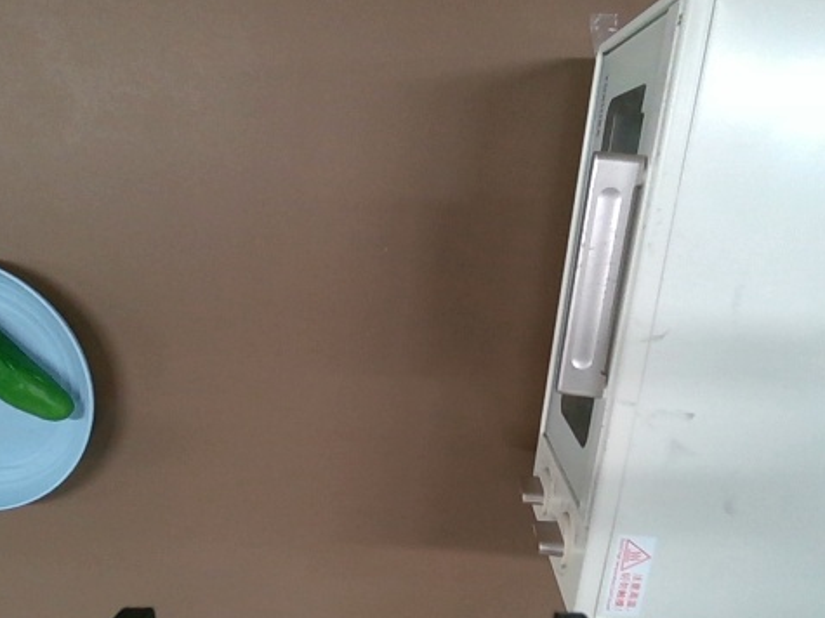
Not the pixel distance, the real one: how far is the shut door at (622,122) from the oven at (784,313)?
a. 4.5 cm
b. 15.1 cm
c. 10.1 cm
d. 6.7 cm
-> b
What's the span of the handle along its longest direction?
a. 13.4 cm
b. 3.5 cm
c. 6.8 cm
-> a
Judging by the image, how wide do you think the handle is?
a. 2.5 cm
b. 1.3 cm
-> a
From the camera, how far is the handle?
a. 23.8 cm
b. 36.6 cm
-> b
